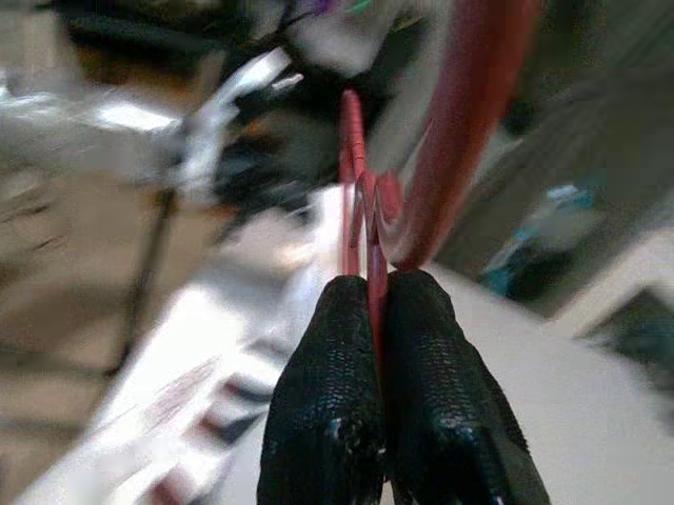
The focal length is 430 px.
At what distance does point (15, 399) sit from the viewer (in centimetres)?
89.6

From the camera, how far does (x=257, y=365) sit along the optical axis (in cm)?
36.0

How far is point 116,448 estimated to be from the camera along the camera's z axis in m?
0.27

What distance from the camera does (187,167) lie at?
1.090 ft

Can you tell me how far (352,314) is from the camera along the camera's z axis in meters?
0.07

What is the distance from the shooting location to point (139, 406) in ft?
0.97

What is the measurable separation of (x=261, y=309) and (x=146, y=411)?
0.466 ft

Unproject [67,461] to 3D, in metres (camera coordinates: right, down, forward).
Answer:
(-0.162, 0.128, 0.252)

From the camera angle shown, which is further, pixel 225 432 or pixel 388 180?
pixel 225 432

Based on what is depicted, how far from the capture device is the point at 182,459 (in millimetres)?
280

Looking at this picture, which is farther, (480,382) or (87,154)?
(87,154)

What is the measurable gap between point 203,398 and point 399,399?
0.29 m

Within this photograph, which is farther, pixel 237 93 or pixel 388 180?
pixel 237 93

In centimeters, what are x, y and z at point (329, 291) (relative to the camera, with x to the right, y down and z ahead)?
(-0.2, 0.8, 8.1)

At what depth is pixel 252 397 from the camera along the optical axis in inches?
13.27

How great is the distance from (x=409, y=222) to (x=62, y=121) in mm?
322

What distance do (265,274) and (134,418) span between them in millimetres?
201

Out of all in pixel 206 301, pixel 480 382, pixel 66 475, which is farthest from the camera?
pixel 206 301

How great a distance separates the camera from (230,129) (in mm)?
335

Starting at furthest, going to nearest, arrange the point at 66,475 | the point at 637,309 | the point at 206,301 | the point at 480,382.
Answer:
the point at 637,309 → the point at 206,301 → the point at 66,475 → the point at 480,382

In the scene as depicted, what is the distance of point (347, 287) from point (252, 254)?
407mm

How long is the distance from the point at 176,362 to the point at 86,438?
0.08 meters

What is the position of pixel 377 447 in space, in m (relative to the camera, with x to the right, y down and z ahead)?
(0.005, 0.027, 0.057)
